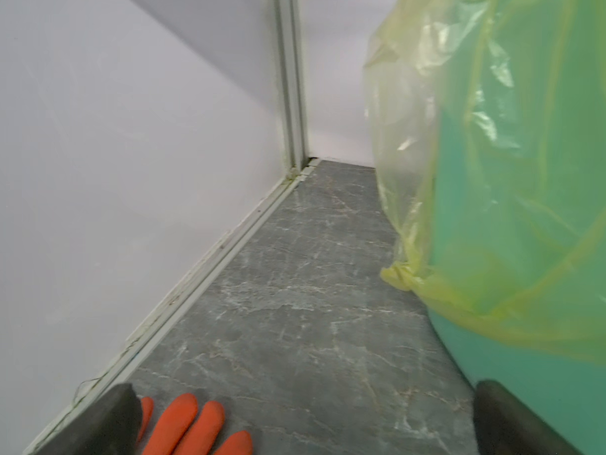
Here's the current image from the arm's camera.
How much further from the lens than pixel x=363, y=439 is pixel x=388, y=290? Tell me briefly.
9.1 centimeters.
Which object, pixel x=29, y=46 or pixel x=86, y=442, has more distance to the camera? Tell me briefly.
Farther: pixel x=29, y=46
Compare the depth of pixel x=218, y=285 and pixel x=63, y=29. Which is farther? Answer in a sentence.
It's pixel x=218, y=285.
Find the depth of pixel x=10, y=164. Tell me briefly.
Roughly 23.2 centimeters from the viewpoint.
